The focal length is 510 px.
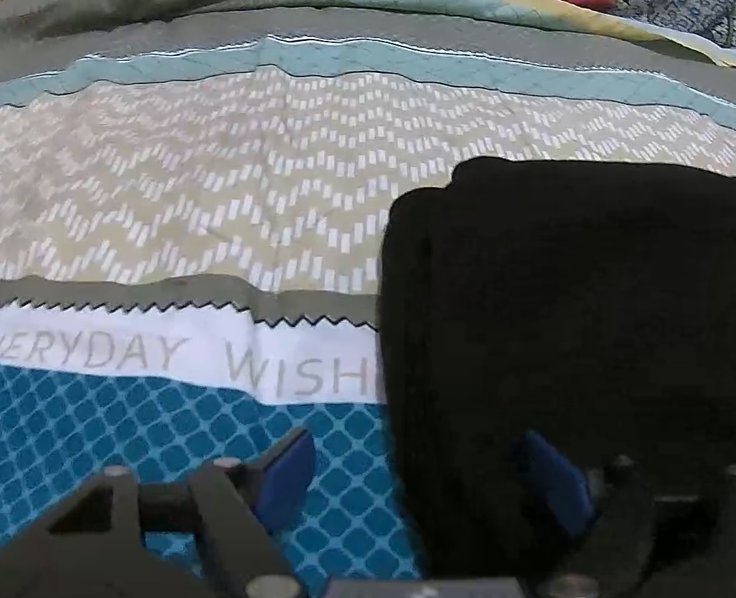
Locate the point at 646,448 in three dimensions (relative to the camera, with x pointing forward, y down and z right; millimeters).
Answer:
(130, 44, 82)

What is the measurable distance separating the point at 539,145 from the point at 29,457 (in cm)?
36.9

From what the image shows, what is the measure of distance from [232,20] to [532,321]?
1.735ft

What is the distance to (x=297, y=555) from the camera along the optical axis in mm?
153

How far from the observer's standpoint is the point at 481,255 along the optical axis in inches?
7.32

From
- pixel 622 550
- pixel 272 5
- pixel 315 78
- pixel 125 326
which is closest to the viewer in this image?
pixel 622 550

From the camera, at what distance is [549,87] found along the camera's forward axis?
43.6 cm

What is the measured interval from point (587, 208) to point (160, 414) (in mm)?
187

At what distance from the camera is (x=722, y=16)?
0.612 m

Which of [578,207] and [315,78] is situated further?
[315,78]

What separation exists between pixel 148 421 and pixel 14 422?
0.068 m

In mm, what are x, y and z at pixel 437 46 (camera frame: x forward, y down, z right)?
(479, -262, 66)

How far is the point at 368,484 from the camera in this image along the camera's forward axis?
0.573 ft

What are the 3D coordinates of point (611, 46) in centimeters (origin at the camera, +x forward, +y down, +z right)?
(51.6, -31.3, 28.6)

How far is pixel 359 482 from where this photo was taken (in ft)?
0.575

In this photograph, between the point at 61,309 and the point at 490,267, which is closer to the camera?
the point at 490,267

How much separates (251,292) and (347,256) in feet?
0.173

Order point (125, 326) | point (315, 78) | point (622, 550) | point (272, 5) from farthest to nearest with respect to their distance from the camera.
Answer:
point (272, 5)
point (315, 78)
point (125, 326)
point (622, 550)

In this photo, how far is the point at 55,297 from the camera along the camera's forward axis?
0.224 meters

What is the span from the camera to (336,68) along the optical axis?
0.429 metres

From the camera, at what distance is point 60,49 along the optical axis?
48.6cm

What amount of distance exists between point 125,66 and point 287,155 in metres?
0.279

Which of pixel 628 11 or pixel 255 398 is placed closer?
pixel 255 398
